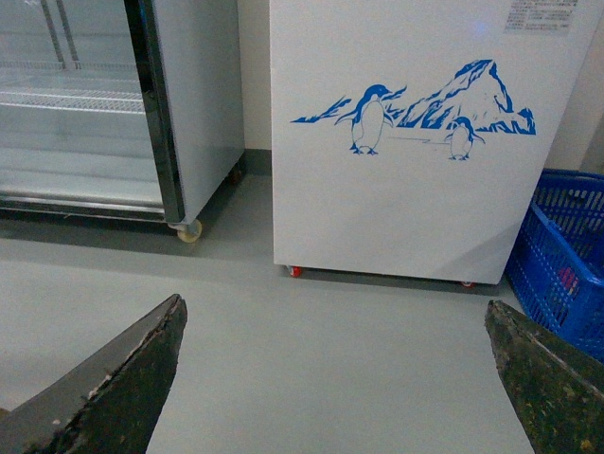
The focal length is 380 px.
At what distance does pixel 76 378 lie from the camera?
6.8 centimetres

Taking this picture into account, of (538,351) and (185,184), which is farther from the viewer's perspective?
(185,184)

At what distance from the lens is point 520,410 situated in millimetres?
85

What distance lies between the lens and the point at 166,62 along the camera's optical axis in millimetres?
740

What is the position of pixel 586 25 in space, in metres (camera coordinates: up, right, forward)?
(0.311, 0.438, 0.583)

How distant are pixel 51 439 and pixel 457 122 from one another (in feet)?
2.387

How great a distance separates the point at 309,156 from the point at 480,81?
0.326 metres

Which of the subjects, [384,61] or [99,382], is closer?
[99,382]

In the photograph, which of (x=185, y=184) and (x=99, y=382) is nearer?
(x=99, y=382)

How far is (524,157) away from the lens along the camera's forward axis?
0.691 metres

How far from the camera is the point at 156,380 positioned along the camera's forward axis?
0.084 metres

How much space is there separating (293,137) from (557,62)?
0.457 metres

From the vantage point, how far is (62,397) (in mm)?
64

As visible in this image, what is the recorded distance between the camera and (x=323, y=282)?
919mm

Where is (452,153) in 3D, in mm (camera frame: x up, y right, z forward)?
(137, 279, 702)

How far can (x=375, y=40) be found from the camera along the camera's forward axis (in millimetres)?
632

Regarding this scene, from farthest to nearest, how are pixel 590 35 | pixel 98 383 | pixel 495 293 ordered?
pixel 495 293 → pixel 590 35 → pixel 98 383

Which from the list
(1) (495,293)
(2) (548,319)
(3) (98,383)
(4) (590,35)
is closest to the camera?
(3) (98,383)

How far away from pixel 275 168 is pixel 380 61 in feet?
0.908

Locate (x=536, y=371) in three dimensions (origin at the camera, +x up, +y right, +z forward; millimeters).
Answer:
(-31, 50, 80)

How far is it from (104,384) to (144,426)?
0.065 feet

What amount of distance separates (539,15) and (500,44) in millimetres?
62

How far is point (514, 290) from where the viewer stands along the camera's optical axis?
870 millimetres
